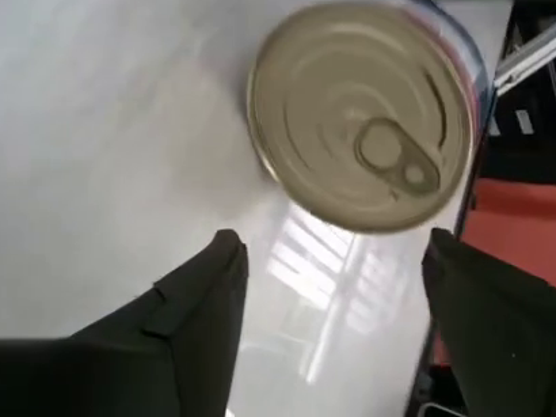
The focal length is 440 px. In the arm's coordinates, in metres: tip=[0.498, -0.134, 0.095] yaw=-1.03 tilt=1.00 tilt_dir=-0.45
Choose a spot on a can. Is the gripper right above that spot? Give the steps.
Can: at (372, 93)
Going straight down, the gripper lands at: (165, 249)
Offset right in the image ≈ 0.028 m
Offset up in the image ≈ 0.049 m
Image right, in the arm's axes = (cos(yaw), sin(yaw)) = (cos(-1.03), sin(-1.03)) = (0.515, -0.857)
Image up, in the arm's axes = (-sin(yaw), cos(yaw)) = (0.857, 0.515)
Move = offset right · image right + offset up · image up = 0.028 · (0.515, -0.857) + 0.049 · (0.857, 0.515) = (0.056, 0.001) m
Goal = tip + move = (0.498, -0.134) + (0.056, 0.001) = (0.554, -0.133) m
Distance to move = √(0.056² + 0.001²) = 0.056 m
Lined up (within 0.02 m)? 0.056 ≥ 0.02, so no
